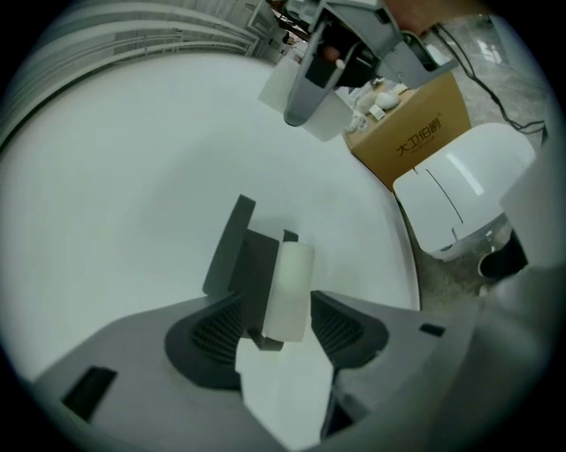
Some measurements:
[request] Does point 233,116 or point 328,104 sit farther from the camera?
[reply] Ranking point 233,116 and point 328,104 by depth, the farther comes out as point 233,116.
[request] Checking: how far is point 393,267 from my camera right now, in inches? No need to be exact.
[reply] The distance between the lens and point 393,267 is 17 inches.
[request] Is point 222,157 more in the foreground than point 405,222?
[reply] yes
